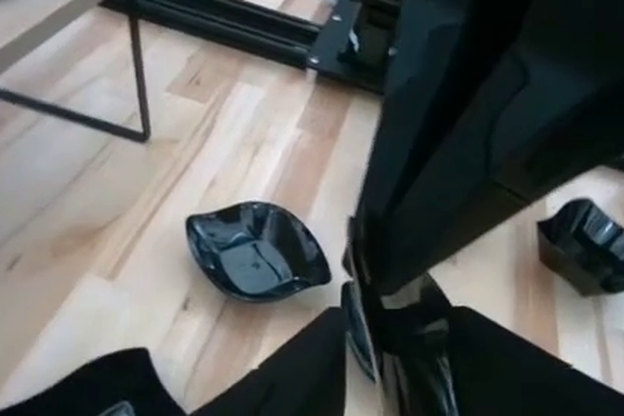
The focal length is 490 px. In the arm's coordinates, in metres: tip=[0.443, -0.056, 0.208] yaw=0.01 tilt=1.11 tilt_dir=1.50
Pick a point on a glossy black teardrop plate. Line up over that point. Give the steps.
Glossy black teardrop plate: pixel (421, 409)
Where the gripper would land: (401, 332)
Gap right in the image ≈ 0.007 m
Gap up in the image ≈ -0.013 m
Image right, in the arm's axes = (cos(yaw), sin(yaw)) = (cos(0.01), sin(0.01)) = (1.000, 0.010)
Image up, in the arm's axes = (-sin(yaw), cos(yaw)) = (-0.010, 1.000)
Move = gap right × image right + gap up × image up = 0.007 × (1.000, 0.010) + (-0.013) × (-0.010, 1.000) = (0.007, -0.013) m
Target = tip + move = (0.443, -0.056) + (0.007, -0.013) = (0.450, -0.069) m
Distance to move = √(0.007² + (-0.013)²) = 0.015 m
Already lined up (within 0.02 m)? 0.015 < 0.02, so yes
